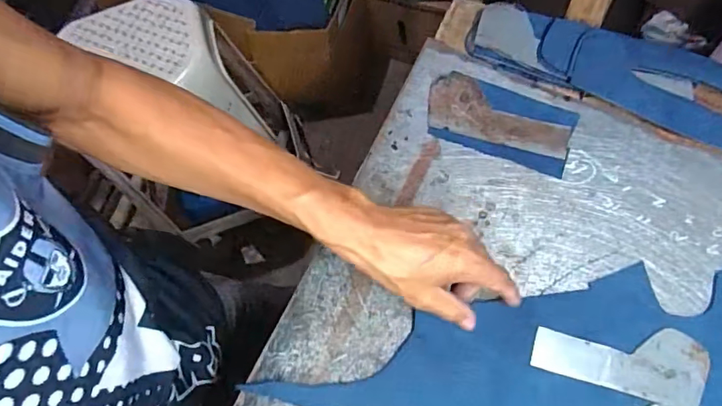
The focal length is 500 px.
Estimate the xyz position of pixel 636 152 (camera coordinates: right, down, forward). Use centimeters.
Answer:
(26.8, -4.9, 46.8)

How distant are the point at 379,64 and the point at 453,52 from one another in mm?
1055

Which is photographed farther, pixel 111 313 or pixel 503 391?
pixel 503 391

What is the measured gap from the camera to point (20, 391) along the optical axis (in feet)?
0.875

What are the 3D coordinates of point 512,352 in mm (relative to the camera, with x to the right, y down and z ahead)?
(129, 127, 414)

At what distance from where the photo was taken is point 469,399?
0.405 metres

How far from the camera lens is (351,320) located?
44.1cm

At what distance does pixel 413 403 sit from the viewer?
411 millimetres

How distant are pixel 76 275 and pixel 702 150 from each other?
522 millimetres

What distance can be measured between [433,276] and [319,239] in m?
0.088

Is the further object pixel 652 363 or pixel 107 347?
pixel 652 363

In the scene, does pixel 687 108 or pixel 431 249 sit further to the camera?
pixel 687 108

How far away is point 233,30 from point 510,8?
0.952 meters

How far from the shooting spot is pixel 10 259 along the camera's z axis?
0.775 feet

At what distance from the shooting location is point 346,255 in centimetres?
36.5

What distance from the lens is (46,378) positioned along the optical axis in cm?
27.8

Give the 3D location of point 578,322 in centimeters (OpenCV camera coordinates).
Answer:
(18.7, 10.3, 41.6)

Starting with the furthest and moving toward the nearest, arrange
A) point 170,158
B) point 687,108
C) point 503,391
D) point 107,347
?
1. point 687,108
2. point 503,391
3. point 170,158
4. point 107,347

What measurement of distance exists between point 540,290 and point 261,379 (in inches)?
10.00

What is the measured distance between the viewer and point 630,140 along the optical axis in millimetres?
473

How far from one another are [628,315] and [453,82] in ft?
0.896

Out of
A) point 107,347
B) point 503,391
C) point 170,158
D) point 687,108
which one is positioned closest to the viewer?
point 107,347

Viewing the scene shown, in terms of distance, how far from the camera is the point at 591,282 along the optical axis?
43.1 cm
